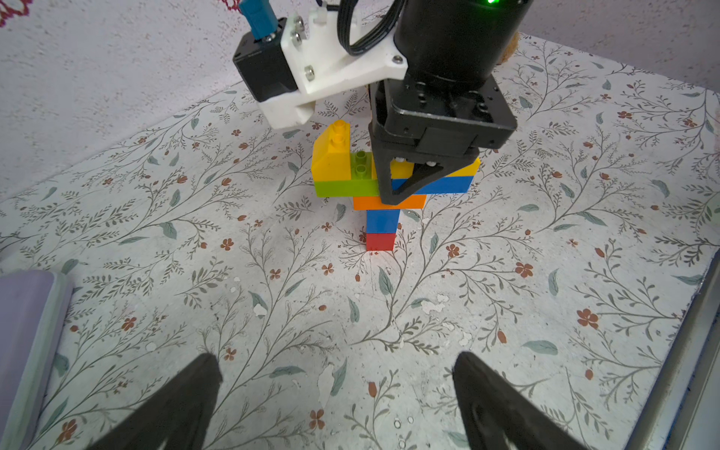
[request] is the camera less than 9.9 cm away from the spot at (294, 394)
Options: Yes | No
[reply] No
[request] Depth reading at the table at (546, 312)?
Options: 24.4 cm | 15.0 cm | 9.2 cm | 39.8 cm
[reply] 24.4 cm
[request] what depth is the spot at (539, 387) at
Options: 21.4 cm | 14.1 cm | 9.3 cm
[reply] 21.4 cm
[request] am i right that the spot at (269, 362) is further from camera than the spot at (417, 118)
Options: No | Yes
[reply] Yes
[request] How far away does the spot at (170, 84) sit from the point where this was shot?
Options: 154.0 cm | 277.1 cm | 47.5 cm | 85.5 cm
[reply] 47.5 cm
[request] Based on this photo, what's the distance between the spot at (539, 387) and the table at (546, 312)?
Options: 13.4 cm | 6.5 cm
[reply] 6.5 cm
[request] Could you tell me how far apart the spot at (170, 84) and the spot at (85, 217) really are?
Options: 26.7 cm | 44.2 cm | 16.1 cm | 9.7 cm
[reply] 26.7 cm
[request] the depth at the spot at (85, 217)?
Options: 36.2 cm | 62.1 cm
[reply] 36.2 cm
